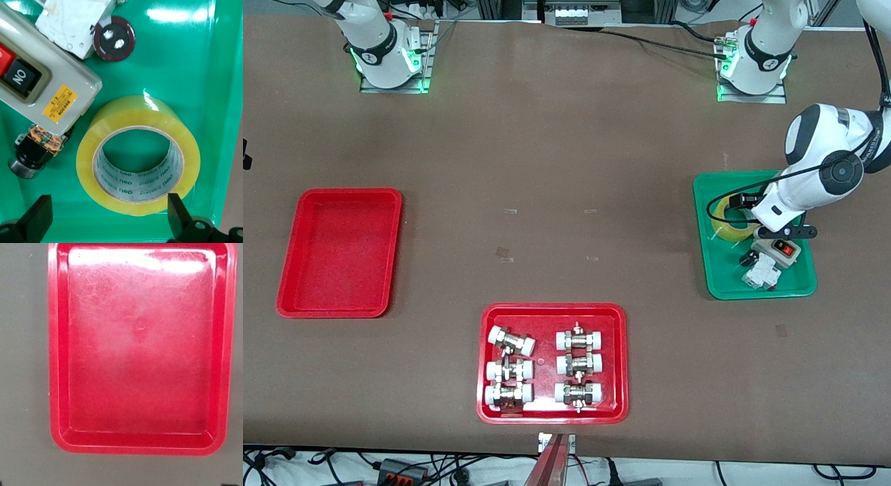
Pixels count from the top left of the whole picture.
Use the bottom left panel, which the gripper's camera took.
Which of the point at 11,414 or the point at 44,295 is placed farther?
the point at 11,414

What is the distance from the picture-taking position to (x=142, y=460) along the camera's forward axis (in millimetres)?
593

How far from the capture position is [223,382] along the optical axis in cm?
54.1

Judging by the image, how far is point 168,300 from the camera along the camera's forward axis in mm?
545

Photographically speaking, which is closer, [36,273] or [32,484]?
[36,273]

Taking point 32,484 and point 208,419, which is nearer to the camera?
point 208,419

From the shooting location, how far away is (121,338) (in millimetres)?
559

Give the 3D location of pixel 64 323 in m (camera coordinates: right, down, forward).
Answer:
(-0.084, -0.061, 0.551)

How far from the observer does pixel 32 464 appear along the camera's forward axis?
60.6 cm

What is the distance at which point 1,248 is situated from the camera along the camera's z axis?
0.55m

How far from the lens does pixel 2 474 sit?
24.09 inches

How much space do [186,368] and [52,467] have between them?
269mm

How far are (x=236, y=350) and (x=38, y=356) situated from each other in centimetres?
30.3

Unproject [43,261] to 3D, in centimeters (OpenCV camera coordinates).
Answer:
(-11.5, -15.2, 54.8)

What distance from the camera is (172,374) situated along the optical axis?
56.4cm

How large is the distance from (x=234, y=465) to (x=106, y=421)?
0.22 meters

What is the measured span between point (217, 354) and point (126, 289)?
0.17 m
